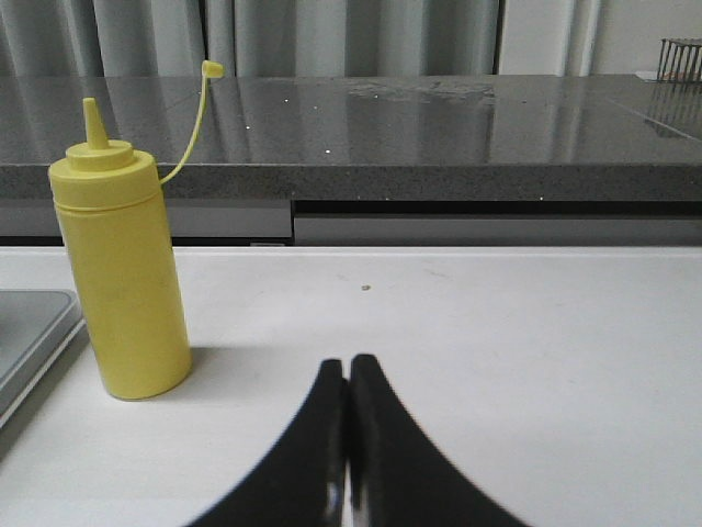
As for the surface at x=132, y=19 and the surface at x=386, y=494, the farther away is the surface at x=132, y=19.
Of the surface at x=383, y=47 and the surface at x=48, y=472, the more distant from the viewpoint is the surface at x=383, y=47.
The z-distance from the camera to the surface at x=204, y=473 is 32.2 centimetres.
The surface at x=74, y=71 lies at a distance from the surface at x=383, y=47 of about 65.8 centimetres.
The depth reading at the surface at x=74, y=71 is 115.6 centimetres.
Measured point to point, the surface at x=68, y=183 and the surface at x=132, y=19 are 95.5 centimetres apart.
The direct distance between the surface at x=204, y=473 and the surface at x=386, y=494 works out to 28.9 centimetres.
